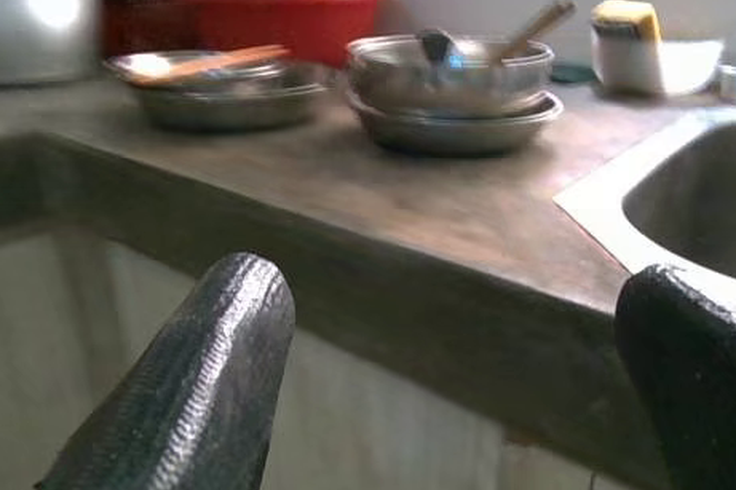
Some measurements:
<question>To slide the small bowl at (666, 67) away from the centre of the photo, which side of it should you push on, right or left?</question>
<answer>Left.</answer>
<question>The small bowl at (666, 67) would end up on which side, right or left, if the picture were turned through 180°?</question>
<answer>Left.</answer>
